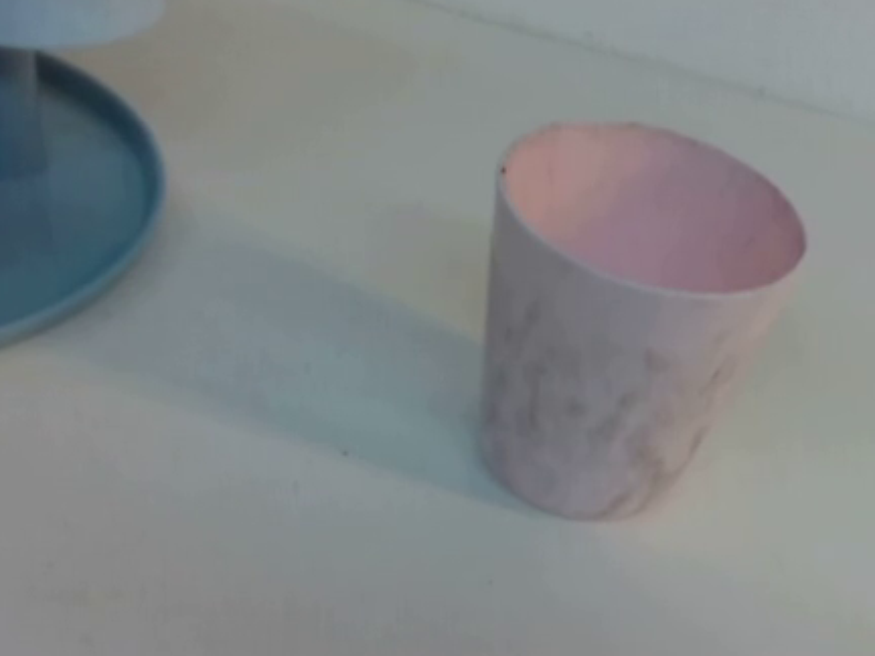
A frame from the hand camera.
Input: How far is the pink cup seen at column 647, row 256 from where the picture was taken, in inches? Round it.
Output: Around 14 inches.
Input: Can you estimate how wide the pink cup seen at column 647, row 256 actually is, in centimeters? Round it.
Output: Around 7 centimeters.
